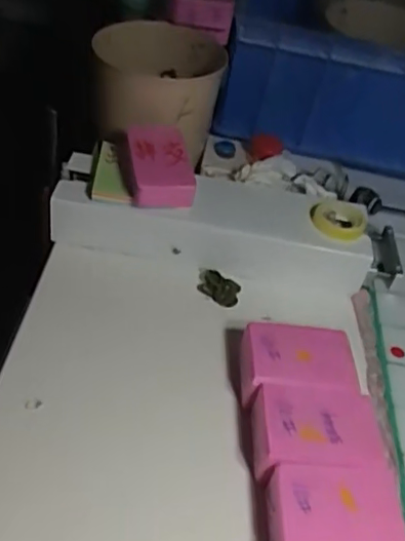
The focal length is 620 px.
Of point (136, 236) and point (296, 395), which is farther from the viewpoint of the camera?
point (136, 236)

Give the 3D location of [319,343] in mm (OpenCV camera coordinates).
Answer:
(79, 49, 421)

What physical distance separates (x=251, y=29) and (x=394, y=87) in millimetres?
146

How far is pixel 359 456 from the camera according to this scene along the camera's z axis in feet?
1.19

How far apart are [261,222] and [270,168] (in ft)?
0.21

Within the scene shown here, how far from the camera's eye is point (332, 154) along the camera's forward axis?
26.14 inches

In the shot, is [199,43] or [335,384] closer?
[335,384]

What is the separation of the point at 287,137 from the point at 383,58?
0.12 metres

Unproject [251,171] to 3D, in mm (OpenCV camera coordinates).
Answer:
(42, -85, 540)

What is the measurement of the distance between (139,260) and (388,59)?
294 millimetres

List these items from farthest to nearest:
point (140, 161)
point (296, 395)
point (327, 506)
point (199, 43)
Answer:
point (199, 43), point (140, 161), point (296, 395), point (327, 506)

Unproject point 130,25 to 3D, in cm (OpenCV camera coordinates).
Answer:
(-6.6, -22.4, 57.0)

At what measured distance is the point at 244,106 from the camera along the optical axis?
628mm

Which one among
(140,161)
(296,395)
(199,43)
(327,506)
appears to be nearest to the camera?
(327,506)

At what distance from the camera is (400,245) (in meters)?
0.56

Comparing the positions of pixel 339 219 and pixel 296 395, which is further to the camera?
pixel 339 219

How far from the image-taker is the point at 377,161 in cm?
66.6

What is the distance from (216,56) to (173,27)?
0.05m

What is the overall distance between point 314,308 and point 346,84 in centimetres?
22.9

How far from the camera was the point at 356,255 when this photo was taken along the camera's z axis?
487 mm

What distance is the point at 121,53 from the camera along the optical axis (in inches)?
23.49

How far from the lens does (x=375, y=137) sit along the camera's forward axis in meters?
0.65

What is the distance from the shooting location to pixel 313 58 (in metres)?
0.58
